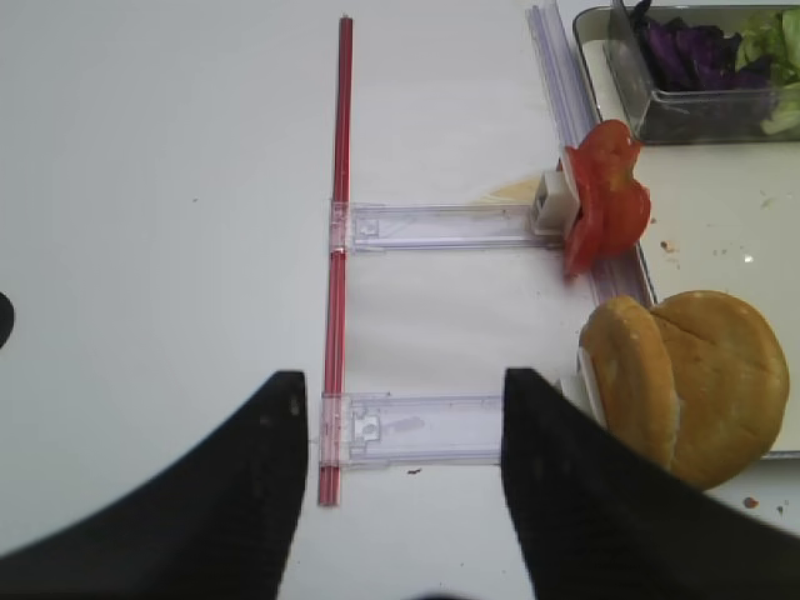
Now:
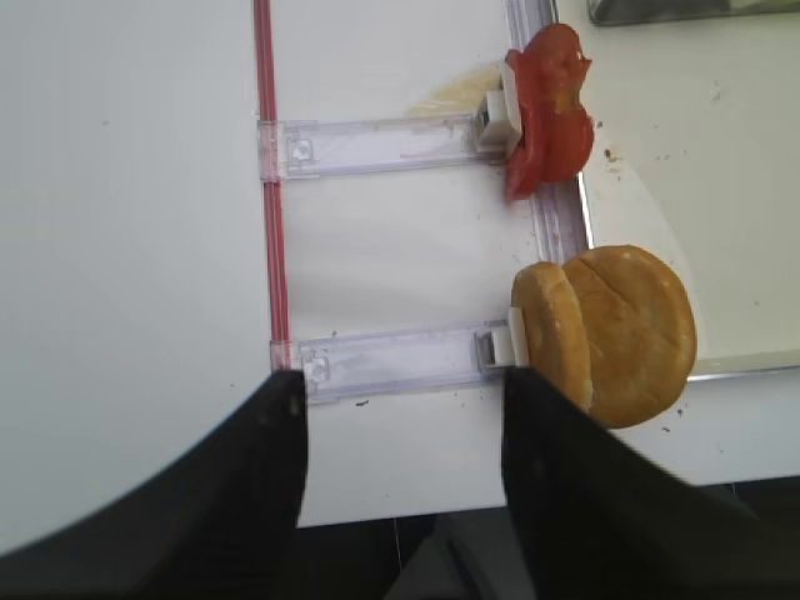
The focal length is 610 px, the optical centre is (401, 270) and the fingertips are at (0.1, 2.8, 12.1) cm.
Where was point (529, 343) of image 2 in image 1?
[601, 387]
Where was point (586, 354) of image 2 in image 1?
[669, 364]
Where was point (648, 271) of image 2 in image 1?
[722, 303]
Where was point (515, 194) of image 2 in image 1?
[575, 264]
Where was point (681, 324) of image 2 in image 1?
[768, 347]
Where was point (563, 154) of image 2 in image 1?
[620, 225]
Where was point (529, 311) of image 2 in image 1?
[599, 352]
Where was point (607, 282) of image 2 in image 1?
[680, 326]
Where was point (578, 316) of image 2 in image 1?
[655, 329]
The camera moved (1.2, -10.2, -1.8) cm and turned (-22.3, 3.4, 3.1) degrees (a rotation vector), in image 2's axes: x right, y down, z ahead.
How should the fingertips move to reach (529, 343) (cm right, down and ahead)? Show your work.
Match in image 1: (601, 387)
Lens distortion: small
Without the rotation = (601, 387) rotated by (22.3, -3.4, -3.1) degrees = (562, 137)
Shift in y = 137 − 343 = -206 px
Pixels from centre = 137 − 270 = -133 px
Depth = (focal length × move down − pixels from centre × move ahead) ÷ shift = (610 × (-10.2) − (-133) × (-1.8)) ÷ (-206) = (-6222 − 239.4) ÷ (-206) = -6461.4 ÷ (-206) = 31.4 cm
Right of the camera = (x − centre x) × depth ÷ focal length = (529 − 401) × 31.4 ÷ 610 = 6.6 cm
Down from the camera = (y − centre y) × depth ÷ focal length = (343 − 270) × 31.4 ÷ 610 = 3.8 cm
Offset = (right, down, depth) − fingertips = (6.6, 3.8, 31.4) − (0.1, 2.8, 12.1) = (6.5, 1.0, 19.3) cm
Would closing now pinch that exact spot? no
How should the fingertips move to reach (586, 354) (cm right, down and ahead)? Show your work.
Match in image 1: (669, 364)
Lens distortion: small
Without the rotation = (669, 364) rotated by (22.3, -3.4, -3.1) degrees = (630, 110)
Shift in y = 110 − 354 = -244 px
Pixels from centre = 110 − 270 = -160 px
Depth = (focal length × move down − pixels from centre × move ahead) ÷ shift = (610 × (-10.2) − (-160) × (-1.8)) ÷ (-244) = (-6222 − 288) ÷ (-244) = -6510 ÷ (-244) = 26.7 cm
Right of the camera = (x − centre x) × depth ÷ focal length = (586 − 401) × 26.7 ÷ 610 = 8.1 cm
Down from the camera = (y − centre y) × depth ÷ focal length = (354 − 270) × 26.7 ÷ 610 = 3.7 cm
Offset = (right, down, depth) − fingertips = (8.1, 3.7, 26.7) − (0.1, 2.8, 12.1) = (8.0, 0.9, 14.6) cm
Would closing now pinch that exact spot? no
